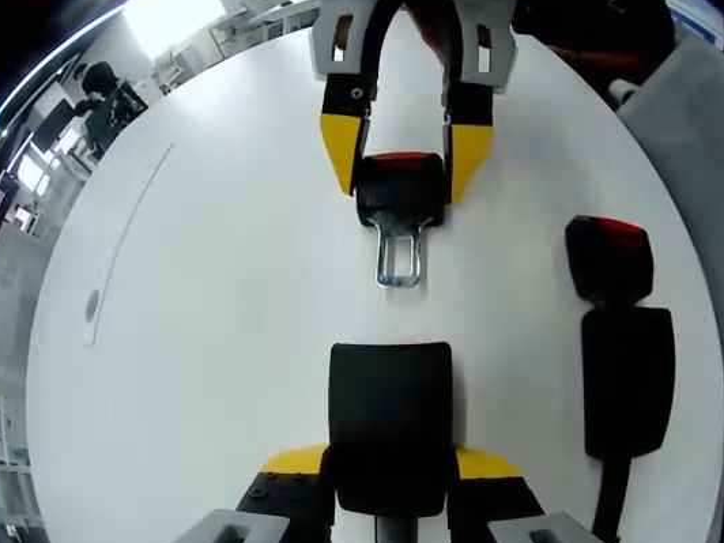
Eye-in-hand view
1. How much distance separates the camera from the spot at (491,478)?
around 6.3 cm
2. So which is further, the spot at (234,463) or the spot at (287,494)?
the spot at (234,463)
3. Does the spot at (354,272) sit beyond the 30 cm mark from the camera?
no
4. Tell me how far into the scene the spot at (445,94) sits, measured from the camera.
around 12.1 cm
5. From the camera, how far is the spot at (502,241)?
around 15.5 cm
